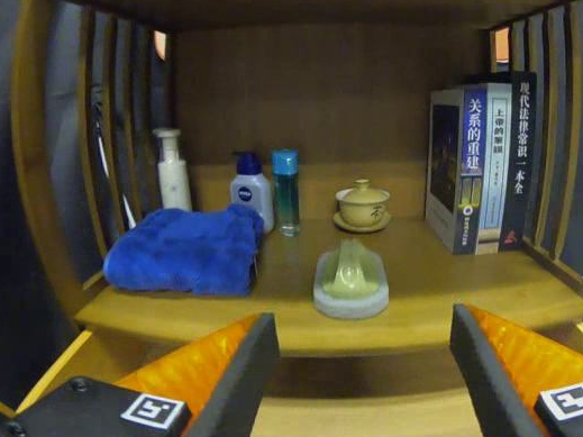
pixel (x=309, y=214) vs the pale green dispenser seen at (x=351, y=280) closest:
the pale green dispenser seen at (x=351, y=280)
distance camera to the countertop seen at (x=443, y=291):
14 in
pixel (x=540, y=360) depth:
3 in
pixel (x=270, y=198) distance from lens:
22 in
